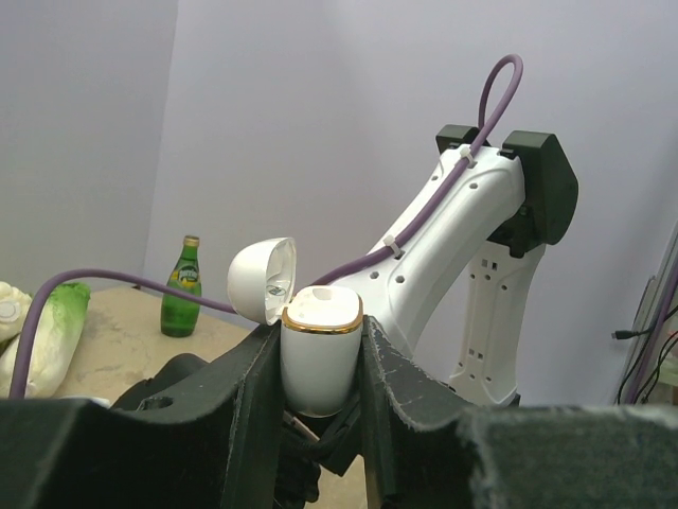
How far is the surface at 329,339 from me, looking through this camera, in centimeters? 11.6 centimeters.
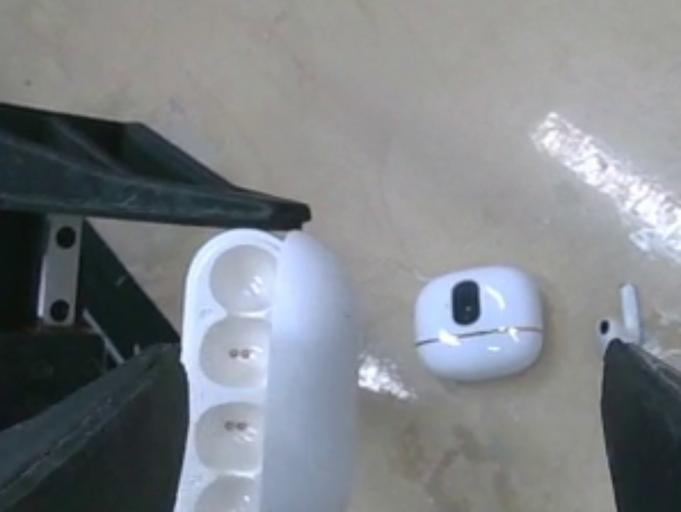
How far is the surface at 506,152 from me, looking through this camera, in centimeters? 39.5 centimeters.
